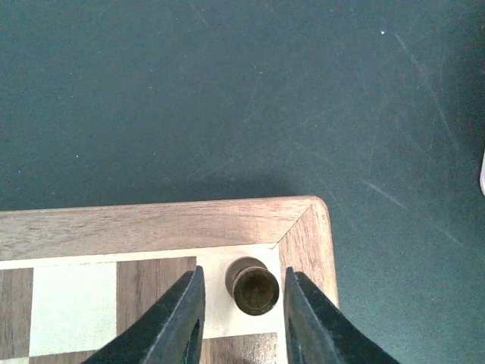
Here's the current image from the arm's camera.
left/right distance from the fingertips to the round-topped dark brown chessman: right 2 millimeters
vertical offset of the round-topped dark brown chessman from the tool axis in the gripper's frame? up 7 millimeters
